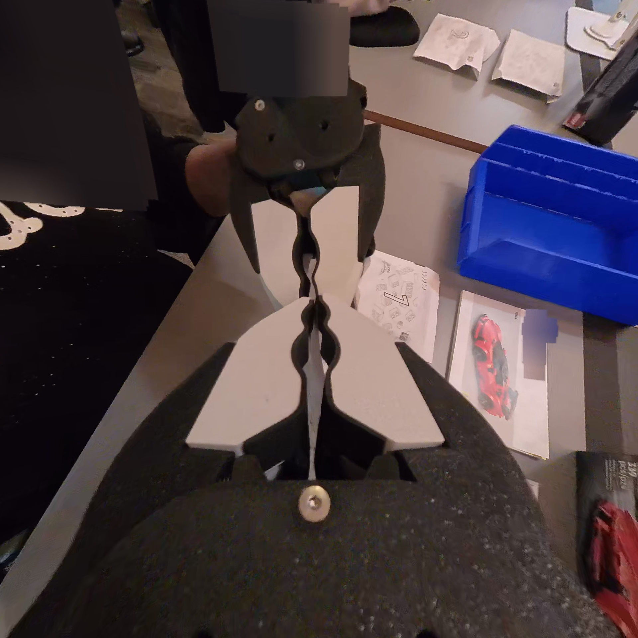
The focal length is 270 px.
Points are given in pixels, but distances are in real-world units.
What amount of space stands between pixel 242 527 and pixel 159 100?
7.234ft

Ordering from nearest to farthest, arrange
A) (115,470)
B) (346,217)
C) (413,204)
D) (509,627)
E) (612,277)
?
(509,627) → (115,470) → (346,217) → (612,277) → (413,204)

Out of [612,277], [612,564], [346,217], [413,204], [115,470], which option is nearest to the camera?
[115,470]

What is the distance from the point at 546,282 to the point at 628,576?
1.014 feet

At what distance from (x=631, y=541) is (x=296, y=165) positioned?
16.98 inches

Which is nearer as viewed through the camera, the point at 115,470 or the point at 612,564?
the point at 115,470

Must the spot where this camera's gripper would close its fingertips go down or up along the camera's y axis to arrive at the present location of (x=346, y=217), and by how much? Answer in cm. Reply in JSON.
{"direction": "up", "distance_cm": 4.5}

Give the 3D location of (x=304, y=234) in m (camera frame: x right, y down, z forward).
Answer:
(-0.008, -0.050, 0.159)

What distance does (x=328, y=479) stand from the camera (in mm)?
302

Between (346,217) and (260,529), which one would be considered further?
(346,217)

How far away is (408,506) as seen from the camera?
0.161ft

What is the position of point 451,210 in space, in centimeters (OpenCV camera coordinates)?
(22.5, -18.5, 45.6)

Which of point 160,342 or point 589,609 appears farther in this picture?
point 160,342

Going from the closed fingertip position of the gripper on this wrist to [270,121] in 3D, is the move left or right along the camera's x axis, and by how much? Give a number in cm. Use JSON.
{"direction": "left", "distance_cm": 2.6}

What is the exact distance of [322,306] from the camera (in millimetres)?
117

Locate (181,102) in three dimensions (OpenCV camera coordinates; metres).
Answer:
(-0.804, -1.265, 1.566)

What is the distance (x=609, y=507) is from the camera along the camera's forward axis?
0.904 ft

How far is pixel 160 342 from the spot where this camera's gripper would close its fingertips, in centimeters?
28.8

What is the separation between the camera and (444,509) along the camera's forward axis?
0.160ft

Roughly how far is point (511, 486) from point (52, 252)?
1.144 feet

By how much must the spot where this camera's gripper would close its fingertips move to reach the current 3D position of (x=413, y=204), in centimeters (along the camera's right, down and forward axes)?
(16.2, -18.5, 31.1)

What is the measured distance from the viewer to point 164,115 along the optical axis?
152.0 cm

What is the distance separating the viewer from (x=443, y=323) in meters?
0.381

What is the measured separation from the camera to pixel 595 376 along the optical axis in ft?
1.206

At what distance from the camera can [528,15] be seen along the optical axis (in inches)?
27.64

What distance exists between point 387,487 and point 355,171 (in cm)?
14.5

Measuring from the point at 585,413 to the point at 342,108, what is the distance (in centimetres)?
45.9
